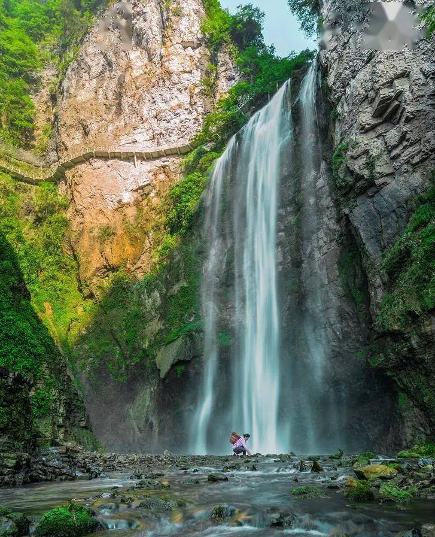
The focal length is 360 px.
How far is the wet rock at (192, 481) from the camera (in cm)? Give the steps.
Edges: (182, 482), (199, 481)
Real size ≈ 32.6 cm
Size in the image = sqrt((199 - 182)^2 + (482 - 481)^2) = 17 px
Distance = focal length * real size / size in the image = 360 * 32.6 / 17 = 690.4 cm
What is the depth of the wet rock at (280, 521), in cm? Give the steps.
Edges: (267, 521), (295, 521)
Real size ≈ 31.3 cm
Size in the image = 295 - 267 = 28 px
Distance = focal length * real size / size in the image = 360 * 31.3 / 28 = 402.4 cm
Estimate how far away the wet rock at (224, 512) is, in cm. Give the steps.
Edges: (210, 512), (235, 512)
Real size ≈ 30.0 cm
Size in the image = 235 - 210 = 25 px
Distance = focal length * real size / size in the image = 360 * 30.0 / 25 = 432.0 cm
